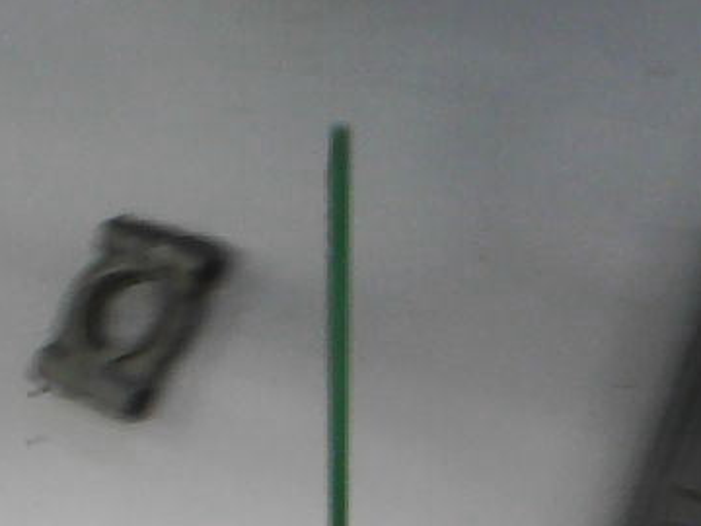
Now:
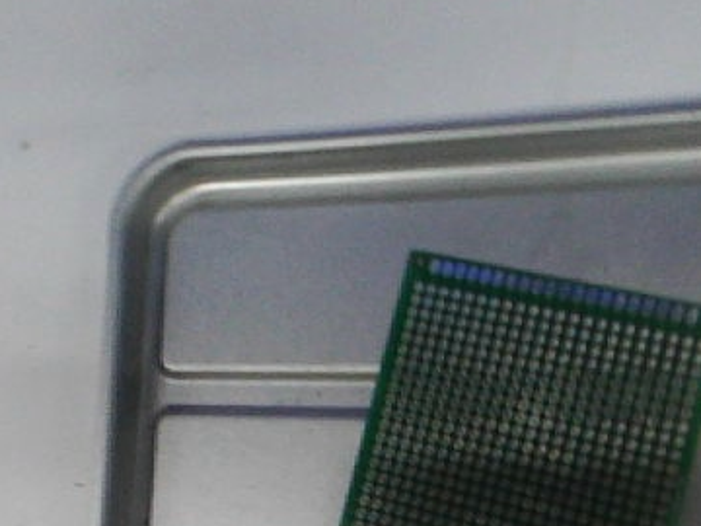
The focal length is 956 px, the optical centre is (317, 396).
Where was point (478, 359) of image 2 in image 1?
out of view
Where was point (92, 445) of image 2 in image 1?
[652, 354]
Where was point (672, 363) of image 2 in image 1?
out of view
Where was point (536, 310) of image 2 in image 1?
out of view
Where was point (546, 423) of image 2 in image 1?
out of view
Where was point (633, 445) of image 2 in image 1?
out of view
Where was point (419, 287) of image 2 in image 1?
out of view
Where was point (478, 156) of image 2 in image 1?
out of view
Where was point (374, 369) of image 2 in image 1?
out of view
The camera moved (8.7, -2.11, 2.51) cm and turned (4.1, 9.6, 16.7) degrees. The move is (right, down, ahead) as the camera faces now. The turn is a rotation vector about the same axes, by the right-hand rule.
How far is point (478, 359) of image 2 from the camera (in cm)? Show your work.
In image 1: out of view, so can't triangulate
Estimated depth: about 18.8 cm
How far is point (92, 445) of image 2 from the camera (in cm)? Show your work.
In image 1: (652, 354)
Lens distortion: small
Without the rotation = (652, 354) rotated by (-4.1, -9.6, -16.7) degrees = (467, 354)
Parallax in x = 467 - 92 = 375 px
Pixels from centre = 467 - 317 = 150 px
Depth = (focal length * move right - pixels from centre * move ahead) / parallax = (956 * 8.7 - 150 * 2.51) / 375 = (8317.2 - 376.5) / 375 = 7940.7 / 375 = 21.2 cm
